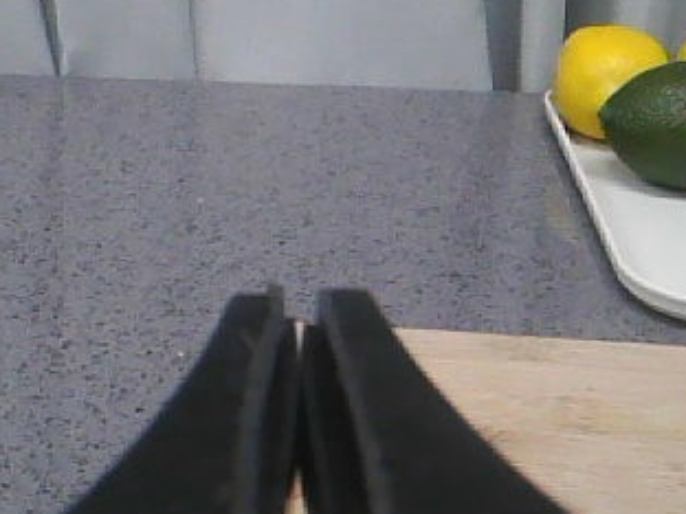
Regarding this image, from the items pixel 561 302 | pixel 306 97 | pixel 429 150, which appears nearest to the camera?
pixel 561 302

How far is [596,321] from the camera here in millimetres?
441

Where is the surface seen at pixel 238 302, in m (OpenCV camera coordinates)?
(-0.012, 0.005, 0.121)

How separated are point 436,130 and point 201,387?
1.754 feet

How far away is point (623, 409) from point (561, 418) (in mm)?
21

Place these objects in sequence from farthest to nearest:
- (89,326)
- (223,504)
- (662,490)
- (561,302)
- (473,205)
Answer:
1. (473,205)
2. (561,302)
3. (89,326)
4. (662,490)
5. (223,504)

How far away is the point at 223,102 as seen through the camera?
65.2 centimetres

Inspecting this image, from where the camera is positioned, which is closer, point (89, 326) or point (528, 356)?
point (528, 356)

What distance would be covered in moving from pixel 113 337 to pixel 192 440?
1.103 ft

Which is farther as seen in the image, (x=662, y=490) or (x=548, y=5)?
(x=548, y=5)

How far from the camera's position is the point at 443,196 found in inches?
21.26

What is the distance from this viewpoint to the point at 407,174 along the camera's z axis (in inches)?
22.19

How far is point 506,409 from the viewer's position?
359 millimetres

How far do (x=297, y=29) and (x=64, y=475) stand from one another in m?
0.393

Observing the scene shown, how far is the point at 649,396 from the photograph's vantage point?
1.218ft

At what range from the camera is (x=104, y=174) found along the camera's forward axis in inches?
21.65

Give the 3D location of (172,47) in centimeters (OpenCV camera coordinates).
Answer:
(-10.9, -13.3, 67.3)

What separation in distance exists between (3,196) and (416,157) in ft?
0.711

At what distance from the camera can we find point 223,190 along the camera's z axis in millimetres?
539

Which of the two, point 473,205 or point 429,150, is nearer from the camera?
point 473,205

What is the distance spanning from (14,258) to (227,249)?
0.093m

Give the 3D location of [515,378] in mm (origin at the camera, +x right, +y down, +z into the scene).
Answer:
(58, 40, 374)

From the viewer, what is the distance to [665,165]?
0.527 metres
